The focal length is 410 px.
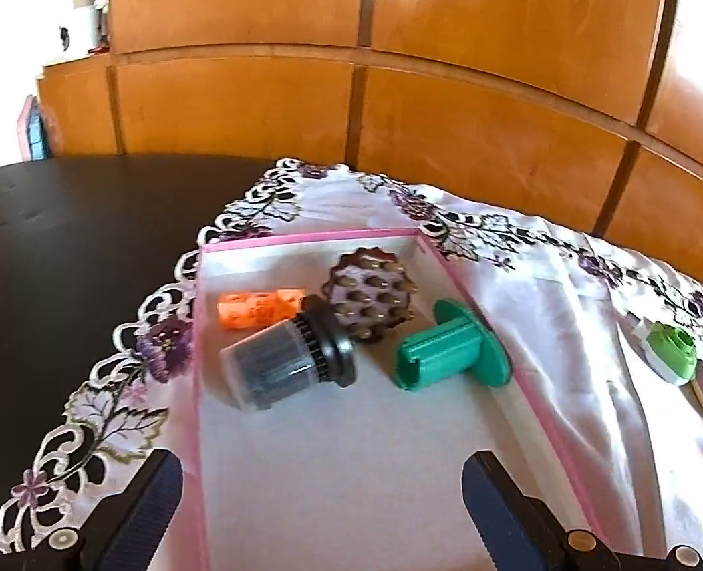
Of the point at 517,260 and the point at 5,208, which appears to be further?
the point at 5,208

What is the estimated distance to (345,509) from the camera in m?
0.186

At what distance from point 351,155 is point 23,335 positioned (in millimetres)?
451

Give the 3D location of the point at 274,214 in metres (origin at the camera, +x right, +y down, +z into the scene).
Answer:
(-0.076, -0.073, 0.408)

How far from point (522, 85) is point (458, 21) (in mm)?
112

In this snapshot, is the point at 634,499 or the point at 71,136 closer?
the point at 634,499

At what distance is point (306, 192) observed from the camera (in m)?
0.452

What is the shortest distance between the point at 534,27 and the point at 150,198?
0.509 m

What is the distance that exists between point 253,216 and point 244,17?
0.959 feet

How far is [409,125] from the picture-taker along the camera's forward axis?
1.675 ft

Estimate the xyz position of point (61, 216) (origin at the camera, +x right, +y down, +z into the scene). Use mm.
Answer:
(-351, -98, 409)

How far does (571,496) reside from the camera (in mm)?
177

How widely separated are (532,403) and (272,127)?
18.96 inches

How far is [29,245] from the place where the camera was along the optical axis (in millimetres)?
356

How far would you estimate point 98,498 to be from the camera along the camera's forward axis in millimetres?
169

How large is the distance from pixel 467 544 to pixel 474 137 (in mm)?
474

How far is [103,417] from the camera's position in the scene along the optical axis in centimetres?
21.0

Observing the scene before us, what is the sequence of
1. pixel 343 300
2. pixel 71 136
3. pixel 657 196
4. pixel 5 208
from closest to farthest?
pixel 343 300 < pixel 5 208 < pixel 657 196 < pixel 71 136

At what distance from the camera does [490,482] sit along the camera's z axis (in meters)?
0.089

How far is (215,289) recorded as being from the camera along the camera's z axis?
307 millimetres

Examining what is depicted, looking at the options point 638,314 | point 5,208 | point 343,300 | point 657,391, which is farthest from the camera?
point 5,208

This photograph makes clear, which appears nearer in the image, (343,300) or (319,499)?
(319,499)

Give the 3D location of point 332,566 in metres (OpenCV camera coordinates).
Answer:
(-0.007, 0.131, 0.161)
